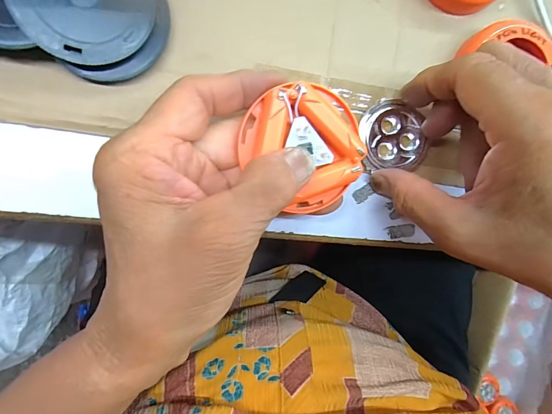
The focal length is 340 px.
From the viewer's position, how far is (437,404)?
0.240 m

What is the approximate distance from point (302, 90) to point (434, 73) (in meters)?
0.077

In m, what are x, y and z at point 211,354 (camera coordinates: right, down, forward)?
(-0.046, 0.105, 0.238)

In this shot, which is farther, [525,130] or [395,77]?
[395,77]

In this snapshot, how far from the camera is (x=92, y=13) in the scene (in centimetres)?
17.1

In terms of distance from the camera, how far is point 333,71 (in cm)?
20.8

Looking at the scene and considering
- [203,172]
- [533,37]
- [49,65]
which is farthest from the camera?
[533,37]

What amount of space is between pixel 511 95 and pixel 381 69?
8.9 centimetres

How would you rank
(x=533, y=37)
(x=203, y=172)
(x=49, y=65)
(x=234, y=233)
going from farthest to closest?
(x=533, y=37) → (x=49, y=65) → (x=203, y=172) → (x=234, y=233)

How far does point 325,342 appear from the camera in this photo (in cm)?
25.5

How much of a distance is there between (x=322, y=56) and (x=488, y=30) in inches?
4.10

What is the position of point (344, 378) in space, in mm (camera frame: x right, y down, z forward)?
(48, 121, 238)

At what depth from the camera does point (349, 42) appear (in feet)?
0.684

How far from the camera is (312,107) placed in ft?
0.534

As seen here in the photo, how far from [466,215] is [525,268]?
32 millimetres

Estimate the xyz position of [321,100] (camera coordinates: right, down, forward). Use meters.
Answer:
(0.022, -0.052, 0.164)

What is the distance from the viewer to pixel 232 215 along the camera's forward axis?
125mm

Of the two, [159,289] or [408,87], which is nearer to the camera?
[159,289]

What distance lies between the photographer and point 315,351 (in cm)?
24.6

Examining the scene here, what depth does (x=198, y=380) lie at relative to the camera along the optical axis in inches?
8.93

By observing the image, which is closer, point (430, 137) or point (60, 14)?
point (60, 14)

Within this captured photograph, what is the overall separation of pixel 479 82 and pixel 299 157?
88mm

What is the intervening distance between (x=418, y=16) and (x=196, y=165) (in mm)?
174
